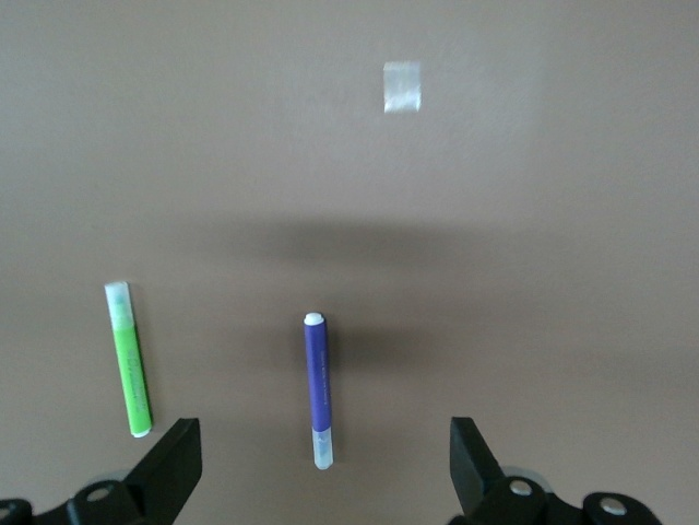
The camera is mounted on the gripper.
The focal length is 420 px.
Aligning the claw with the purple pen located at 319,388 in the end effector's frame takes 1.6 centimeters to the left and 4.8 centimeters down.
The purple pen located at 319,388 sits 17.3 centimeters from the gripper's fingertips.
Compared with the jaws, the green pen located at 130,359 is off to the left.
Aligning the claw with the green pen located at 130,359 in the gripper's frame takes 16.8 centimeters to the left and 2.6 centimeters down.
